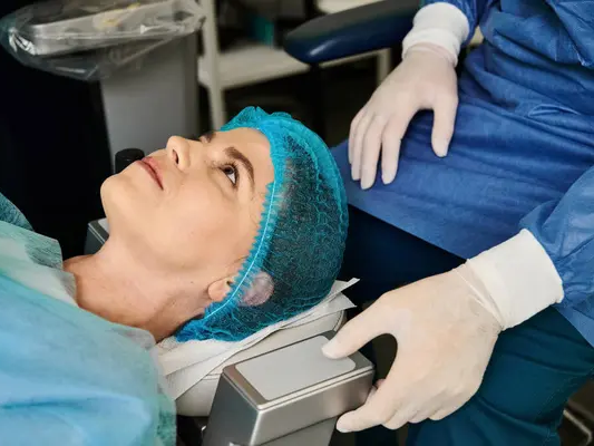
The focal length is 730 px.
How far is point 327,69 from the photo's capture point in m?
3.21

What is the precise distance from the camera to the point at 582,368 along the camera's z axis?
96cm

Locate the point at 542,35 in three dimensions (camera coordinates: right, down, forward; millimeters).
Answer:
(379, -290, 1131)

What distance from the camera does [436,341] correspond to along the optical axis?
0.89 meters

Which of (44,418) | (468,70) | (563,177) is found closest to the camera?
(44,418)

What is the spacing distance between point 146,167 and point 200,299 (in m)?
0.20

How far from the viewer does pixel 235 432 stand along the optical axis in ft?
2.56

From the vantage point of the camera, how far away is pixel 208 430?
83cm

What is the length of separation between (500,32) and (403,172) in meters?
0.28

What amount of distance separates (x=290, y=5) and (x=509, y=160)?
1739mm

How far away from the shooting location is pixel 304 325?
1.03 m

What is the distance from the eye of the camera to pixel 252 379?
79 centimetres

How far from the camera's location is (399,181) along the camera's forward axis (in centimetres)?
123

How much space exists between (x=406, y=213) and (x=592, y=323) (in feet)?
1.15

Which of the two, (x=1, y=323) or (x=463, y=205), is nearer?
(x=1, y=323)

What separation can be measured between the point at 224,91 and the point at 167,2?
1.51 metres

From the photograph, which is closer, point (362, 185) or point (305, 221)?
point (305, 221)

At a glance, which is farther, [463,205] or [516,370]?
[463,205]

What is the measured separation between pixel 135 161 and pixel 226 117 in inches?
66.1

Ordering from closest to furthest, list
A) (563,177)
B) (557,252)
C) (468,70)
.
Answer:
(557,252) < (563,177) < (468,70)

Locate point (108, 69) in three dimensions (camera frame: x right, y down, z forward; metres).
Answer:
(-0.39, -0.32, 1.52)

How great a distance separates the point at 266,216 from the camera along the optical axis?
0.98 m

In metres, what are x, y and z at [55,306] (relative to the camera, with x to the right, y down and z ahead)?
(-0.27, 0.09, 0.83)
